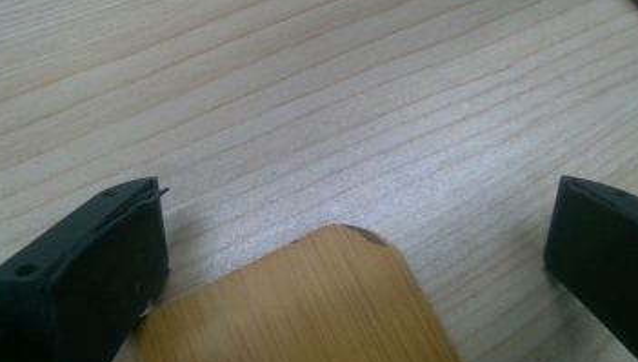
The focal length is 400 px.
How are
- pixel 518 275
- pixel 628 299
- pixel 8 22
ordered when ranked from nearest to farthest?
pixel 628 299 < pixel 518 275 < pixel 8 22

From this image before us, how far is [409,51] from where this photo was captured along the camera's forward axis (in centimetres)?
11.9

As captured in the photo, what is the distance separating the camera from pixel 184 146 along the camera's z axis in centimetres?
10.7

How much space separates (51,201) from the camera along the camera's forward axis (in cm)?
10.2

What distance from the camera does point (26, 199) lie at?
0.102 metres

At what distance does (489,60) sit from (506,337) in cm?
7.7

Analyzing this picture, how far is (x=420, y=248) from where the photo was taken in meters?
0.098

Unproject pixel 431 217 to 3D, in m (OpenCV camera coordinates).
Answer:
(0.029, 0.009, 0.101)

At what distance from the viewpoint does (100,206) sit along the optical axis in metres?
0.070

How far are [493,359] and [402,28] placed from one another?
0.095 m

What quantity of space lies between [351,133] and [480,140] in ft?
0.117

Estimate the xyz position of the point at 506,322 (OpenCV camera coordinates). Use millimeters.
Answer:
(43, 33, 93)

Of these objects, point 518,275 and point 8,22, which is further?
point 8,22

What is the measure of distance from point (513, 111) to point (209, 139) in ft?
0.282

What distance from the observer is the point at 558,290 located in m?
0.095

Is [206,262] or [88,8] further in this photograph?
[88,8]

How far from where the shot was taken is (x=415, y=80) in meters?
0.116

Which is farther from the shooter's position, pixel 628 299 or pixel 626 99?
pixel 626 99

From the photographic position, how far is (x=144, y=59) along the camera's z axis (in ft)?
0.385

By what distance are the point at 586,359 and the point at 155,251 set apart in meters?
0.097

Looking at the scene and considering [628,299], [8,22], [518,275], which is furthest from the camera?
[8,22]

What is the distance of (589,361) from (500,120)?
0.203 ft

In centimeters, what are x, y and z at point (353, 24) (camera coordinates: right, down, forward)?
(1.1, -4.9, 12.3)
